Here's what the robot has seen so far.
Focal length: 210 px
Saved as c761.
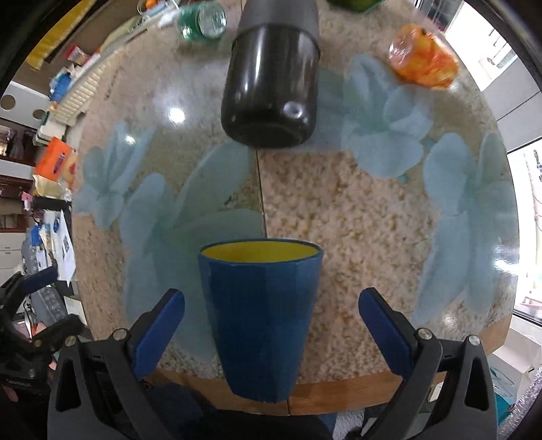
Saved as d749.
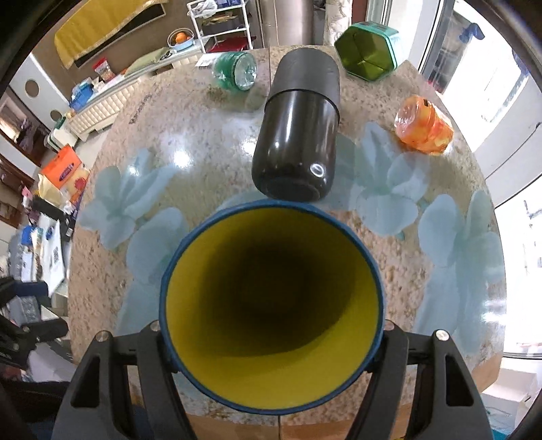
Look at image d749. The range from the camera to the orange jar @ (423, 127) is 16 centimetres.
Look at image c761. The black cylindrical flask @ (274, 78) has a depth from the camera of 11 centimetres.
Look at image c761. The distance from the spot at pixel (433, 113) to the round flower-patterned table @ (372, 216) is 14 centimetres.
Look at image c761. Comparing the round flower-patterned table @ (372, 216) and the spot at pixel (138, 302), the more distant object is the spot at pixel (138, 302).
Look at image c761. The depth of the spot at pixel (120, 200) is 20 centimetres.
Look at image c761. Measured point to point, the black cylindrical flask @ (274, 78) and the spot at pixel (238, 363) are 18 centimetres apart.
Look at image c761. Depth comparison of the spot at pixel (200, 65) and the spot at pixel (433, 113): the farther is the spot at pixel (200, 65).
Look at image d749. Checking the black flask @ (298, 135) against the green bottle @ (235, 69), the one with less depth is the black flask.
